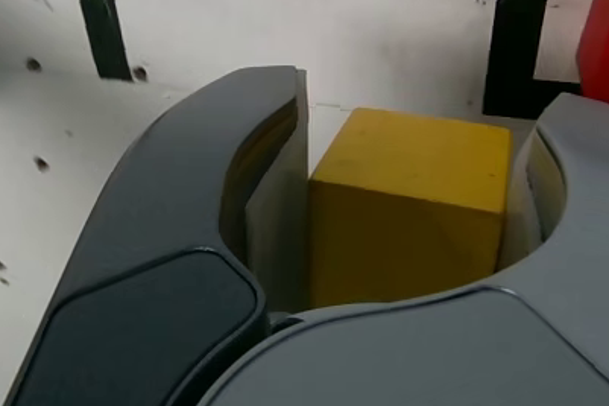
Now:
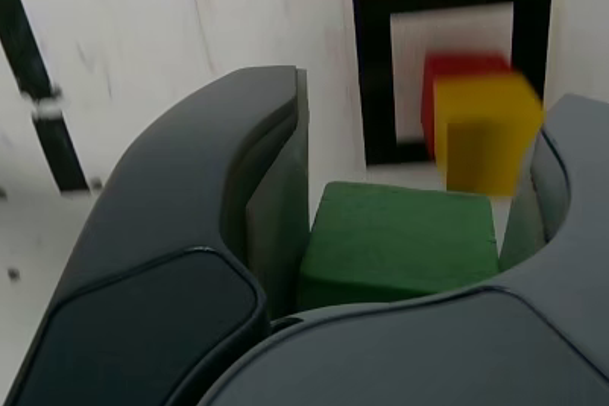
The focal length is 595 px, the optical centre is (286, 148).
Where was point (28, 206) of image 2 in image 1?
[61, 84]
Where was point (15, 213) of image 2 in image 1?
[49, 92]
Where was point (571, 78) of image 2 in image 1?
out of view
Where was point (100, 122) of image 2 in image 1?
out of view
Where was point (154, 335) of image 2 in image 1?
on the gripper
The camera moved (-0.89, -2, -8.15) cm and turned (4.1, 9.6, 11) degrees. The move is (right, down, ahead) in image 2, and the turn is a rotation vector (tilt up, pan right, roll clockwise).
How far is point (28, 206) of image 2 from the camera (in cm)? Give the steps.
Same point in image 1: (61, 84)
Lens distortion: small
Corrected for the turn = (61, 84) rotated by (-4.1, -9.6, -11) degrees = (-65, 181)
Disparity in x = -65 − 28 = -93 px
Pixels from centre = -65 − 286 = -351 px
Depth = (focal length × move right − pixels from centre × move ahead) ÷ disparity = (595 × (-0.89) − (-351) × (-8.15)) ÷ (-93) = (-529.55 − 2860.65) ÷ (-93) = -3390.2 ÷ (-93) = 36.5 cm
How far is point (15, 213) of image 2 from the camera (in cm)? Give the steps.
Same point in image 1: (49, 92)
Lens distortion: small
Corrected for the turn = (49, 92) rotated by (-4.1, -9.6, -11) degrees = (-78, 192)
Disparity in x = -78 − 15 = -93 px
Pixels from centre = -78 − 286 = -364 px
Depth = (focal length × move right − pixels from centre × move ahead) ÷ disparity = (595 × (-0.89) − (-364) × (-8.15)) ÷ (-93) = (-529.55 − 2966.6) ÷ (-93) = -3496.15 ÷ (-93) = 37.6 cm
